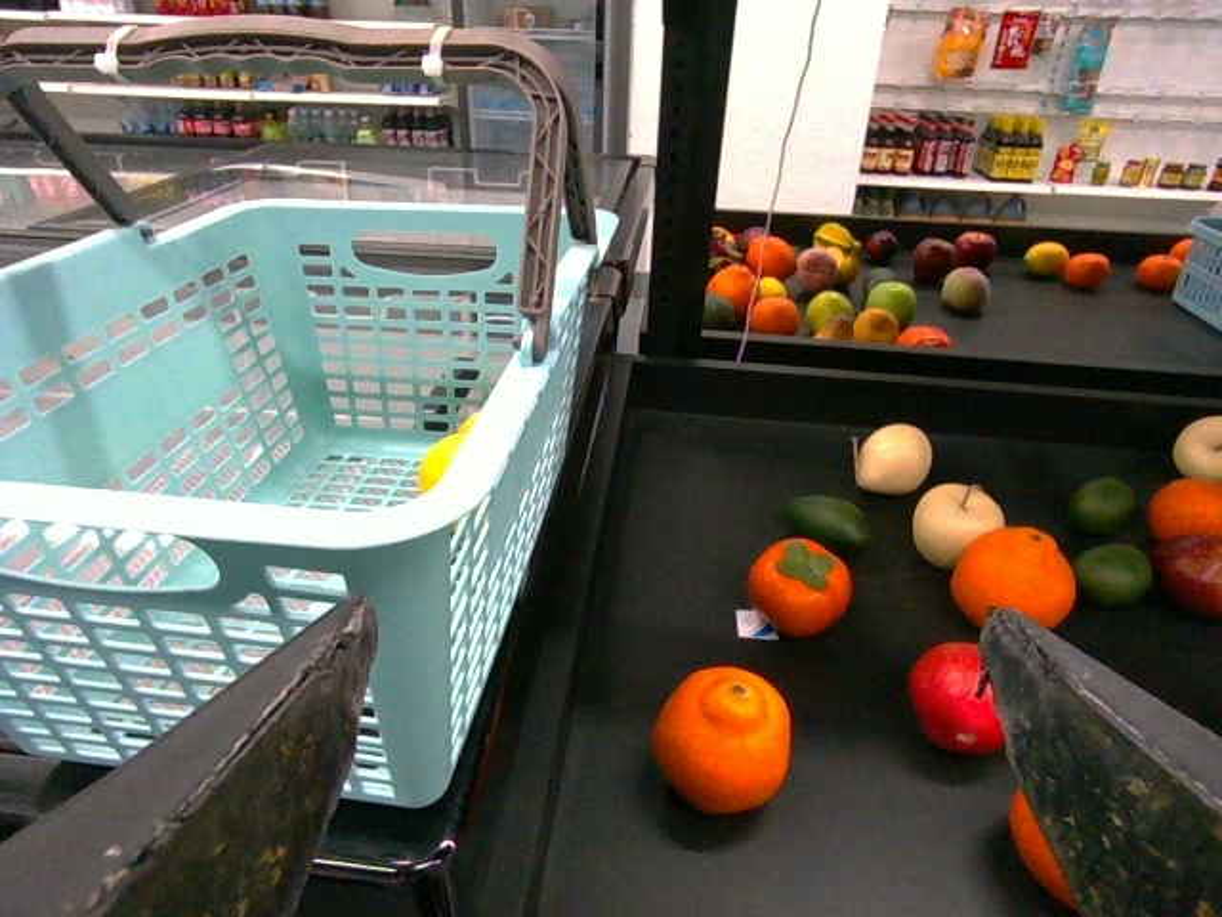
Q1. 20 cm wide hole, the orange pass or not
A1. Yes.

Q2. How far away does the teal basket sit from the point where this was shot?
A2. 57.3 cm.

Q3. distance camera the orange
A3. 48.2 cm.

